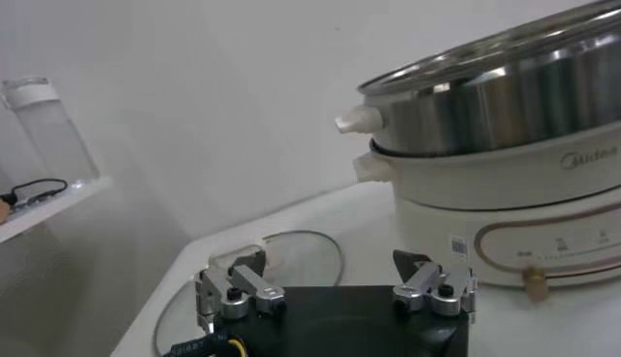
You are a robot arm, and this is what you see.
Operator: Can you measure the cover at (292, 257) to the spot at pixel (401, 23)? Report lengths in cm. Leave out the unit.
Robot: 51.1
Operator: Checking: how far is the spot at pixel (401, 23) from my camera right now? Report lengths in cm. Leave out the unit.
Robot: 64.8
Operator: Which is farther from the spot the photo was taken from, the spot at pixel (372, 55) or the cover at (292, 257)?
Robot: spot at pixel (372, 55)
Operator: Which is the more faraway one, the spot at pixel (228, 80) or the spot at pixel (593, 277)?
Robot: spot at pixel (228, 80)
Operator: Depth estimate for the spot at pixel (556, 90), please. Report lengths in cm. Leave out the unit.
Robot: 22.1
Operator: Please identify which of the spot at pixel (450, 305) and the spot at pixel (90, 111) is nearest the camera.
Robot: spot at pixel (450, 305)
